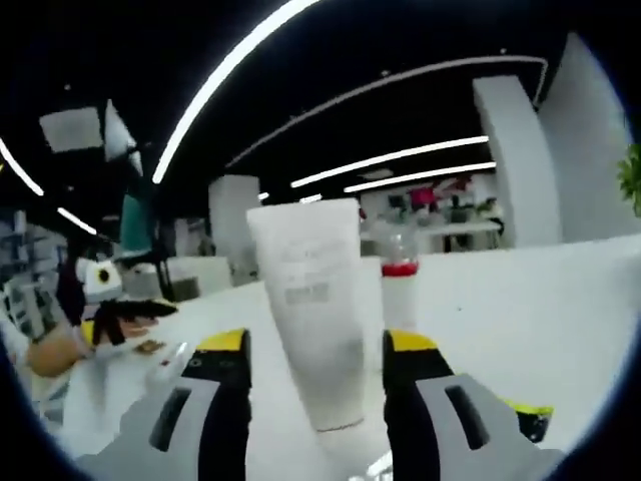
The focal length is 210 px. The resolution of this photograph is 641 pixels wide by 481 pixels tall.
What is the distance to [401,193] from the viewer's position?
15.928ft

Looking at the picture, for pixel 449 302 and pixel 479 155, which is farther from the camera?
pixel 479 155

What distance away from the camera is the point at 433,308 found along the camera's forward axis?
34.2cm

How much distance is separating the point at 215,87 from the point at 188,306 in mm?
2168

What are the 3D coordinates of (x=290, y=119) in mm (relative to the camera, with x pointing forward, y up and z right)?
(2902, 1867, -437)

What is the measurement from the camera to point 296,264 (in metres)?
0.10

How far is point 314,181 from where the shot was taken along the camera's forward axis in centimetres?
513.0

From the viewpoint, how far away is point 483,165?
11.759 ft

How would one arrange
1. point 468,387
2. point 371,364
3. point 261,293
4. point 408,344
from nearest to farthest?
1. point 468,387
2. point 408,344
3. point 371,364
4. point 261,293

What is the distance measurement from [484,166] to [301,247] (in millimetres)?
5413

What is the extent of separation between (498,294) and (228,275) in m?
2.25

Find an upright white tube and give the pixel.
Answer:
(311, 320)

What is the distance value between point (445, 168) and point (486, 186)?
1097mm

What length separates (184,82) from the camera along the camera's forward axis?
1.64 meters

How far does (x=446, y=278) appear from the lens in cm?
49.7

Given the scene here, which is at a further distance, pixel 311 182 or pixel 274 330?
pixel 311 182

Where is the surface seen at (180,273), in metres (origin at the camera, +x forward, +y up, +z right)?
(1.755, -0.324, -1.360)

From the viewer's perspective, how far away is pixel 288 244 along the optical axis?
9.8 centimetres
